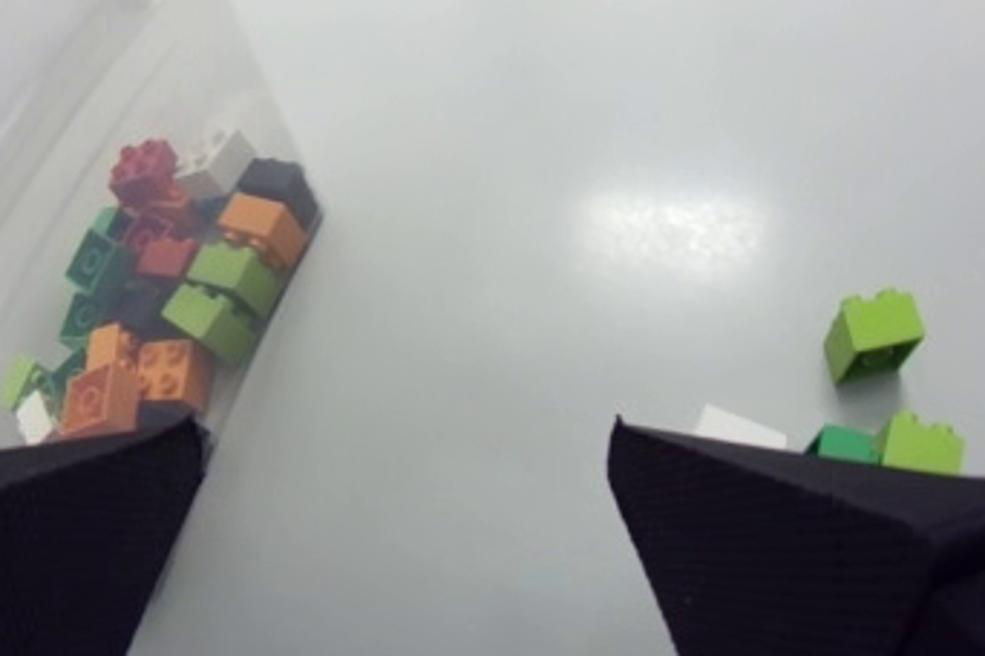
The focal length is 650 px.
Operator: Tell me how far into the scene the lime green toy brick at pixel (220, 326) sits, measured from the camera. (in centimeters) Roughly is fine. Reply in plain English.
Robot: It's about 28 cm away.
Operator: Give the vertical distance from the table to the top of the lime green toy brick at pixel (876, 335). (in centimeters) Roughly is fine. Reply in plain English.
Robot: It reaches 3 cm.
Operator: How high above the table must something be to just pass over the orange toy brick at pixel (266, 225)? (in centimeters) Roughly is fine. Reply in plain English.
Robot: It reaches 6 cm.
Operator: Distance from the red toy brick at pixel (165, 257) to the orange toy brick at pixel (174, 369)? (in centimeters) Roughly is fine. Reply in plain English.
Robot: My estimate is 5 cm.
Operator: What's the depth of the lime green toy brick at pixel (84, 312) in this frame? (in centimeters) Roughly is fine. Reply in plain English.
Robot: Its depth is about 20 cm.
